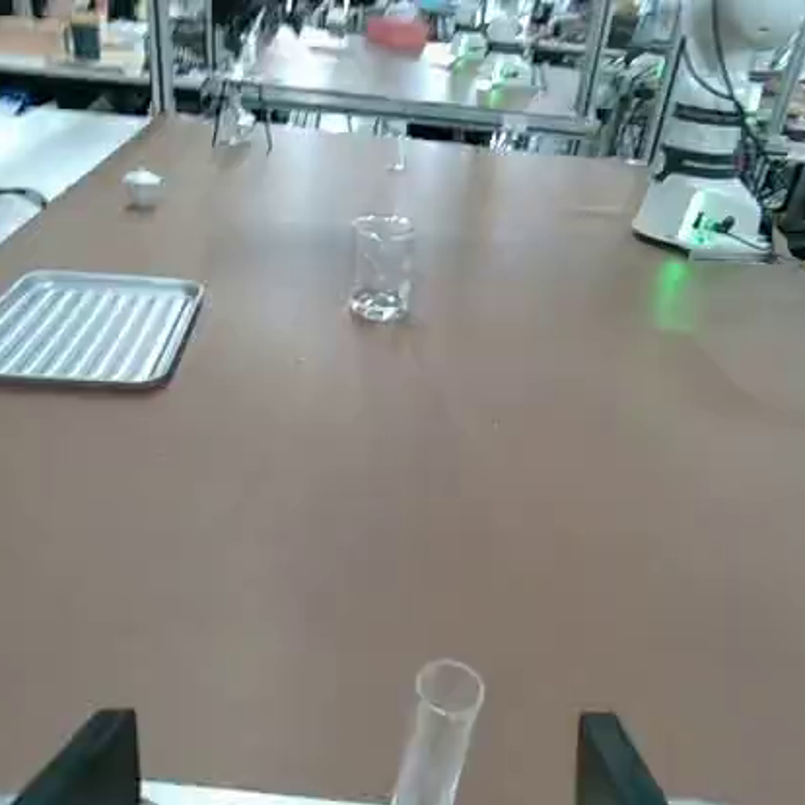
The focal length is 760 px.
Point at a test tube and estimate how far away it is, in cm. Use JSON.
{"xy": [430, 770], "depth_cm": 20.9}
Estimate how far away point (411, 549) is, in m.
0.527
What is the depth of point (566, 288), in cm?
100.7
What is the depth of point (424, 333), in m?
0.837
